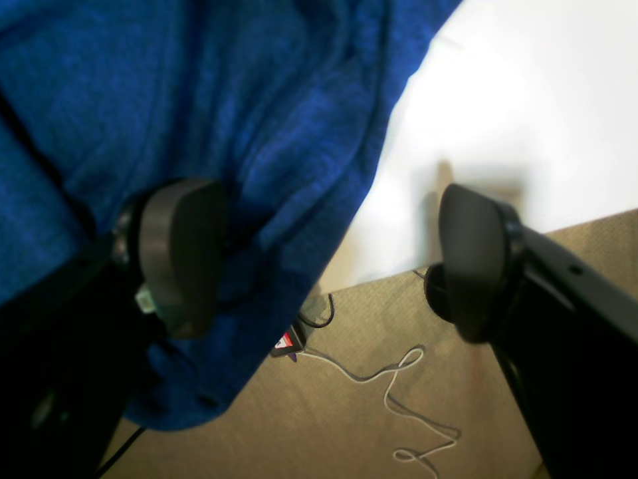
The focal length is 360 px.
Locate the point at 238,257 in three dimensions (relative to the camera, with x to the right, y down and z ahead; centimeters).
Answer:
(-2.8, 0.6, 12.9)

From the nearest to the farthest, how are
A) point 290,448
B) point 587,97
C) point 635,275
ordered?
1. point 587,97
2. point 635,275
3. point 290,448

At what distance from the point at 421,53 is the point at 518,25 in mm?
30

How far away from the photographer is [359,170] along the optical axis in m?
0.12

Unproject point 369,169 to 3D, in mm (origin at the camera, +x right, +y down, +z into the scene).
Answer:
(16, -22, 116)

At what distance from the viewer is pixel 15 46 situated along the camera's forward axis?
0.10 meters

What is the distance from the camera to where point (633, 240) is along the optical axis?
819 mm

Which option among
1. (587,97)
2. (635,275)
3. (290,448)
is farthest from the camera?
(290,448)

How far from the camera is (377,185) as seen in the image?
0.403 feet

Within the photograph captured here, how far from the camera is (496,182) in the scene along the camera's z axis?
118mm

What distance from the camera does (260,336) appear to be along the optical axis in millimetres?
133

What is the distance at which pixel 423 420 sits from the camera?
109.4 centimetres

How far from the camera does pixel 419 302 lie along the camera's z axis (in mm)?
950

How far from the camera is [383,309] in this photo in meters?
0.97

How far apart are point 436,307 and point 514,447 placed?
574mm

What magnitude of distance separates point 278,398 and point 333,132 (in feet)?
3.82

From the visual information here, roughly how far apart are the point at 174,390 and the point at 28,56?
11.7 centimetres

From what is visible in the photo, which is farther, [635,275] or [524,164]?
[635,275]

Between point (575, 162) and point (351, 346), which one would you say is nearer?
point (575, 162)

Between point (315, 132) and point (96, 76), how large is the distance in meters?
0.07

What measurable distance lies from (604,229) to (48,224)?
1.02 meters

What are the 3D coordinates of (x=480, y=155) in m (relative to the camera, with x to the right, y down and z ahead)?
(0.052, -0.027, 0.117)

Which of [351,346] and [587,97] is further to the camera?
[351,346]
